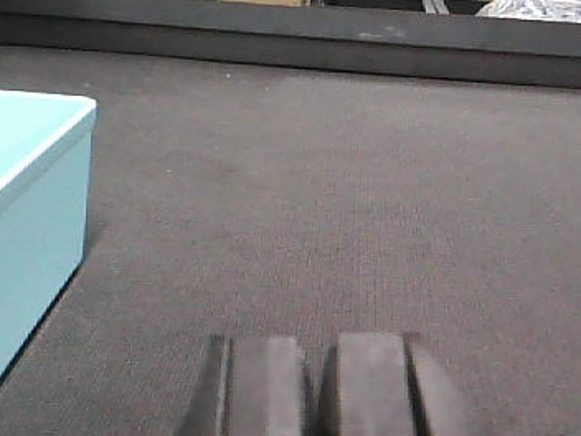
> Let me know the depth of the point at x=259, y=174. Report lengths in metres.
0.686 metres
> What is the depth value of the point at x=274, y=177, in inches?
26.8 inches
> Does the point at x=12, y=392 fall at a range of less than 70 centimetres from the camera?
yes
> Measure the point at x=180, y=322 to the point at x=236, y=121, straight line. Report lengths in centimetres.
38.8 centimetres
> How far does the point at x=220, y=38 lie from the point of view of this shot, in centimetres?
103.8 centimetres
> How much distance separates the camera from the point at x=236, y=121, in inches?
32.2 inches
